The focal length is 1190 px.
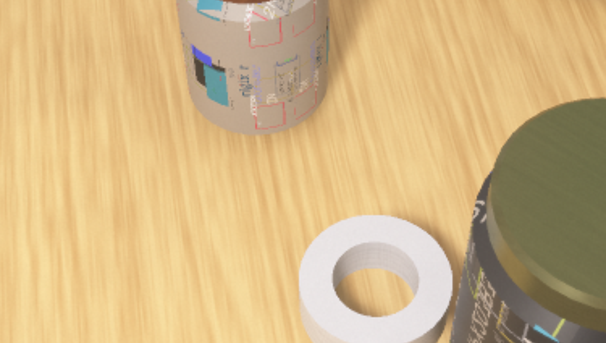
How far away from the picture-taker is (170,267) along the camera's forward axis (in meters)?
0.463

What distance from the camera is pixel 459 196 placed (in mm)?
481

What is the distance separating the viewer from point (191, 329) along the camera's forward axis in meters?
0.447

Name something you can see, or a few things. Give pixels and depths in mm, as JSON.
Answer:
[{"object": "jar", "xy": [252, 4], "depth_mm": 436}]

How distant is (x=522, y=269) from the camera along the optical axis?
316mm

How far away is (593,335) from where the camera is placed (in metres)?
0.319
